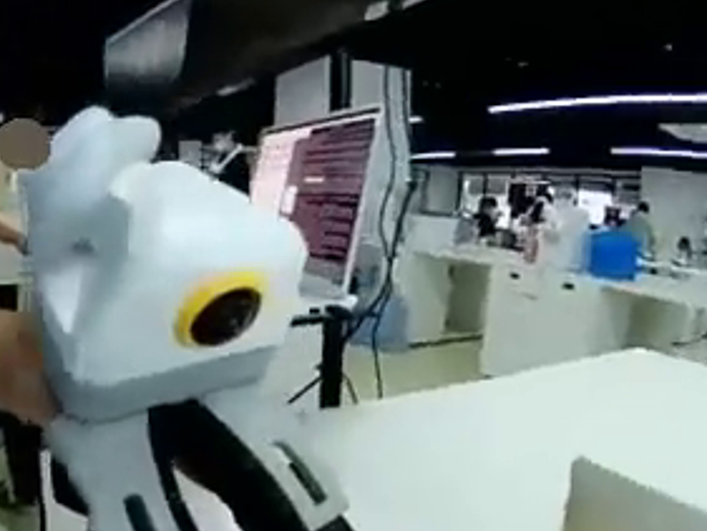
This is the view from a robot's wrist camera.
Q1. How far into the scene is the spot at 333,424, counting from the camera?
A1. 58.6 cm

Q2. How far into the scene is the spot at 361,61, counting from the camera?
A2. 486.0 cm

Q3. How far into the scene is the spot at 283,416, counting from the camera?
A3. 18.2 cm

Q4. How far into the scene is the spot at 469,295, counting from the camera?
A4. 381.4 cm

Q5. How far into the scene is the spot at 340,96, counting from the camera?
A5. 76.9 cm

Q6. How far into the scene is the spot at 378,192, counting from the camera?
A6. 62.8 cm

